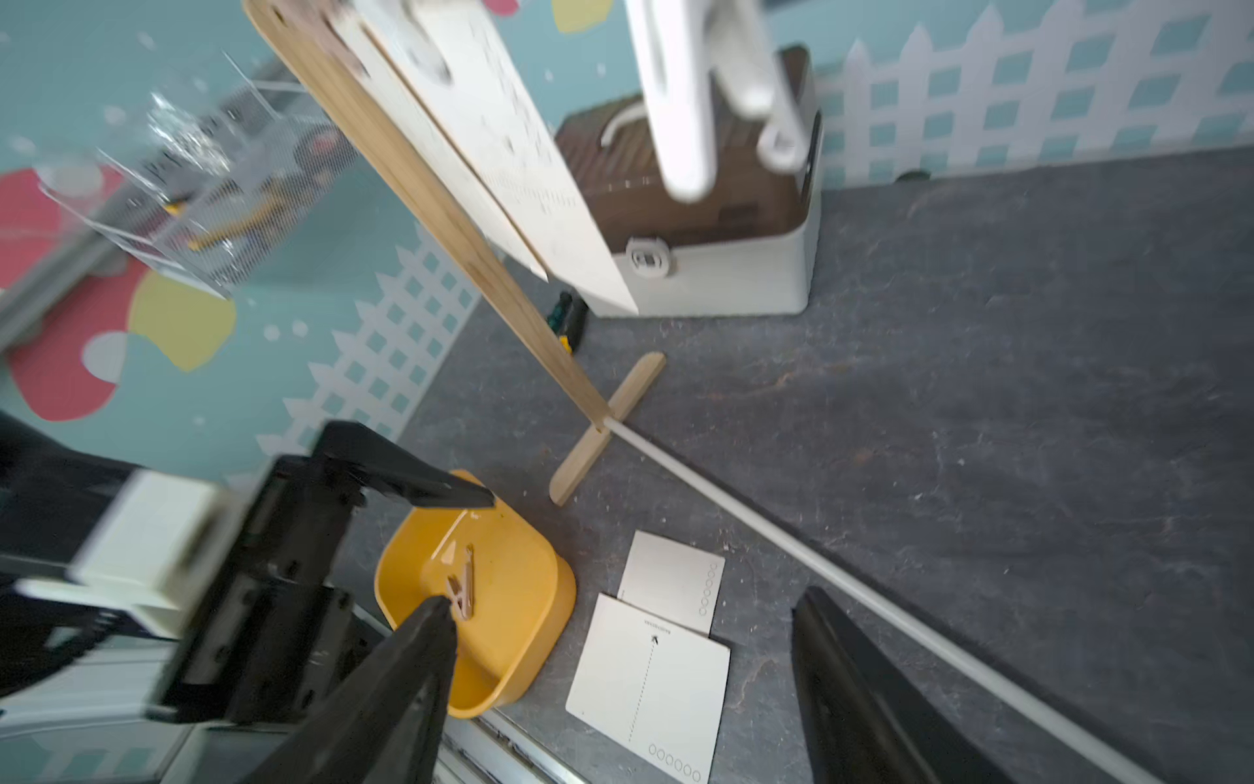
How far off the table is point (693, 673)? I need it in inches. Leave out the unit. 0.0
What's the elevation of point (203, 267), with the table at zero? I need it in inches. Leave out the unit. 13.7
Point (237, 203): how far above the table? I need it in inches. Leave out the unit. 14.3
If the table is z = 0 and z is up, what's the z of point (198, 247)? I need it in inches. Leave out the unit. 14.3
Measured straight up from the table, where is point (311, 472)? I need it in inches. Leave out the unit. 13.2
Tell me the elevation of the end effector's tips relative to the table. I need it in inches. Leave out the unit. 13.9
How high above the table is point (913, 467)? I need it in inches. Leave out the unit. 0.0
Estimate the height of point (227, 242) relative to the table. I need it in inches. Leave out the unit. 13.7
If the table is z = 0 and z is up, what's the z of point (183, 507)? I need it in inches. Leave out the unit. 15.2
